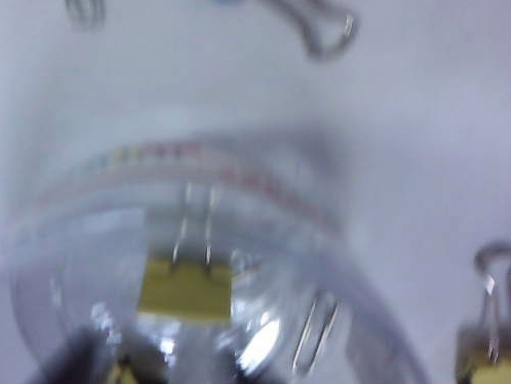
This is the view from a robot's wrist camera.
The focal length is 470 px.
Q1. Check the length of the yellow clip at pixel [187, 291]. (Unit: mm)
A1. About 25mm

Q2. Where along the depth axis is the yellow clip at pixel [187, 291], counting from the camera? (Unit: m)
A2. About 0.129m

